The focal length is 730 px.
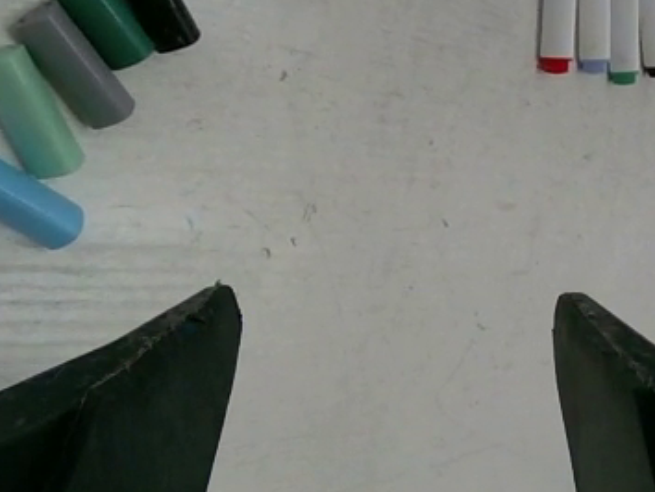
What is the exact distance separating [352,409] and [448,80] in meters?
0.13

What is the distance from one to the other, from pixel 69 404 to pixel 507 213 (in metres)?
0.24

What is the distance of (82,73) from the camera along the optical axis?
179 millimetres

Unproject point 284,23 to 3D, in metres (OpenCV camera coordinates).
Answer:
(-0.013, -0.067, 0.218)

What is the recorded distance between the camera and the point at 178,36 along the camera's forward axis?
18.9 centimetres

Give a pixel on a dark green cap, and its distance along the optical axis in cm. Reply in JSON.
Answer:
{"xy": [95, 2], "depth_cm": 17.6}

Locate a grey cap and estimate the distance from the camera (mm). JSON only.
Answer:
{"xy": [74, 63], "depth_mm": 178}

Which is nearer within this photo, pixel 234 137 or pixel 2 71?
pixel 2 71

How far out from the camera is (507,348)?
0.33 metres

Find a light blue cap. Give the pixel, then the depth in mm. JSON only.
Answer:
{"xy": [6, 195], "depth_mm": 177}

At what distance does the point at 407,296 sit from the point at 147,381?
181 mm

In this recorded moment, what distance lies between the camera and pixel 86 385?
98 mm

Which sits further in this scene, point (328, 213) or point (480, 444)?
point (480, 444)

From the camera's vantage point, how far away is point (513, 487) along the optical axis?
0.36 m

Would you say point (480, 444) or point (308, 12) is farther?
point (480, 444)

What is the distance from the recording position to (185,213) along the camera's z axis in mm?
216

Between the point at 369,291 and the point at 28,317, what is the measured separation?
0.12 m

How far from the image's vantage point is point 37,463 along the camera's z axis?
0.08 meters

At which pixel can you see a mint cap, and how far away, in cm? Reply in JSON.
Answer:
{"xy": [24, 110], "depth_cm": 17.4}

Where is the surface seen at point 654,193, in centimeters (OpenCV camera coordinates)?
(17.9, -2.9, 37.9)

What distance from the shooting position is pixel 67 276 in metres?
0.20
